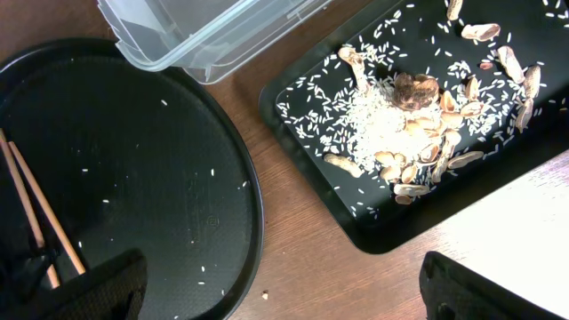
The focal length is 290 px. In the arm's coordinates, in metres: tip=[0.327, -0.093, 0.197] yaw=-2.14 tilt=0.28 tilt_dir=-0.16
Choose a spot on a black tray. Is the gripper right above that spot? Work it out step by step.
Black tray: at (87, 119)
Going straight down, the gripper lands at: (305, 160)
Offset right in the image ≈ -0.238 m
Offset up in the image ≈ 0.039 m
Image right, in the arm's axes = (cos(yaw), sin(yaw)) = (cos(-2.14), sin(-2.14)) = (-0.539, -0.842)
Image up, in the arm's axes = (-sin(yaw), cos(yaw)) = (0.842, -0.539)
Move = offset right × image right + offset up × image up = -0.238 × (-0.539, -0.842) + 0.039 × (0.842, -0.539) = (0.161, 0.179) m
Goal = tip + move = (0.327, -0.093) + (0.161, 0.179) = (0.488, 0.086) m
Distance to move = √(0.161² + 0.179²) = 0.241 m
Lined up (within 0.02 m)? 0.241 ≥ 0.02, so no
